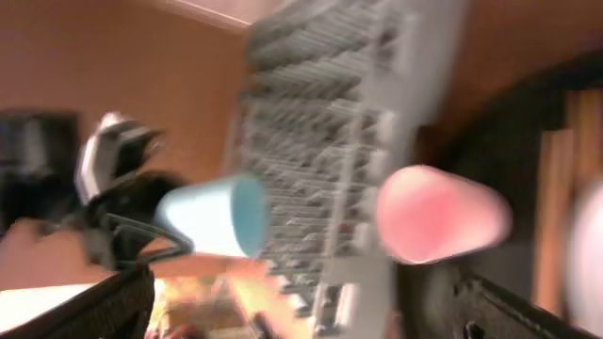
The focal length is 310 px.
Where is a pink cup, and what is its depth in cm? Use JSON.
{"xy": [443, 215], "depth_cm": 22.8}
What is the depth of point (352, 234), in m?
0.331
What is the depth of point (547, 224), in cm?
23.2
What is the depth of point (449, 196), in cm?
22.0
